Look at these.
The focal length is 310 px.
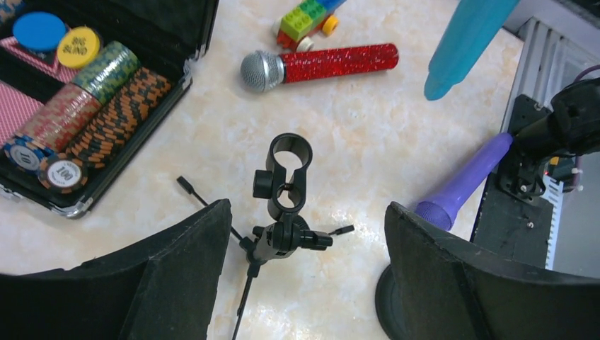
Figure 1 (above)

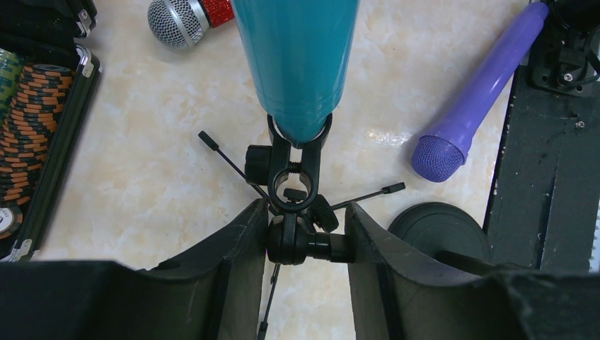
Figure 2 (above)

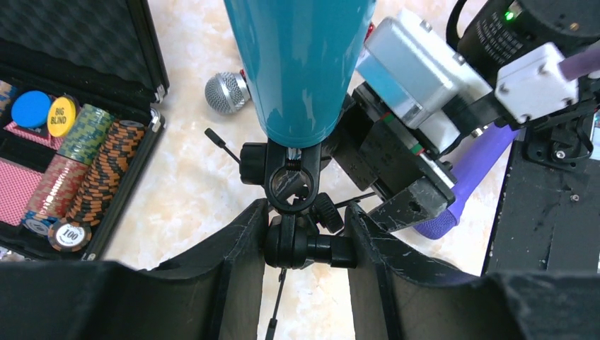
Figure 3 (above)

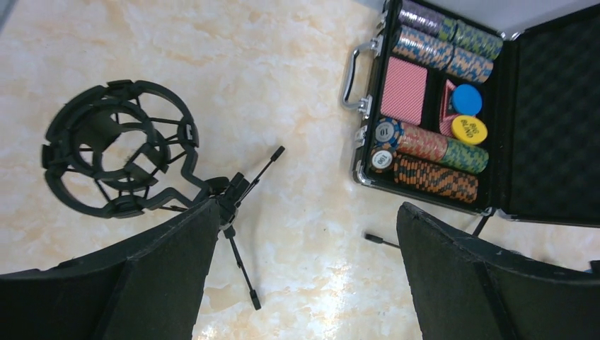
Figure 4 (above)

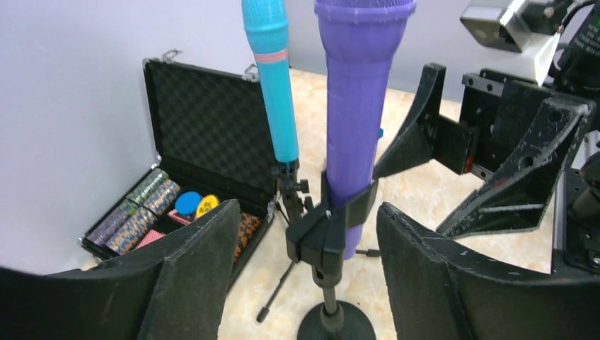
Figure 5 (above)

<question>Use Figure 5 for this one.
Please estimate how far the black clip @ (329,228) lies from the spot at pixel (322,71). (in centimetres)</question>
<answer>82.8 cm</answer>
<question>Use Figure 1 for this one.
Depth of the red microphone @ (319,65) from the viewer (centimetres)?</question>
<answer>41.4 cm</answer>
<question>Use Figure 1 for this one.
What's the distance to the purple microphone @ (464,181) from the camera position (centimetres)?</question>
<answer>41.2 cm</answer>
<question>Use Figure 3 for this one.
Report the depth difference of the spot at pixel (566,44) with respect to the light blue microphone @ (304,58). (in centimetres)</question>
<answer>7.3 cm</answer>
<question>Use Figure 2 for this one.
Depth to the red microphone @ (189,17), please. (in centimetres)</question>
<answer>28.3 cm</answer>
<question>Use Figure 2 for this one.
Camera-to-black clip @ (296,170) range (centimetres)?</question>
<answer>13.4 cm</answer>
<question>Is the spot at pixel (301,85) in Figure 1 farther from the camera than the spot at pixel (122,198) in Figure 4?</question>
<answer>yes</answer>
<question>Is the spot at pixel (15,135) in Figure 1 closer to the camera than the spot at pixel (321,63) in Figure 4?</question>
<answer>yes</answer>
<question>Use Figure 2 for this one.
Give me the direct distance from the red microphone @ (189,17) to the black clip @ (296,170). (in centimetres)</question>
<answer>23.1 cm</answer>
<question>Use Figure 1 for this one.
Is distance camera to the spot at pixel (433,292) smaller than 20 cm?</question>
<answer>yes</answer>
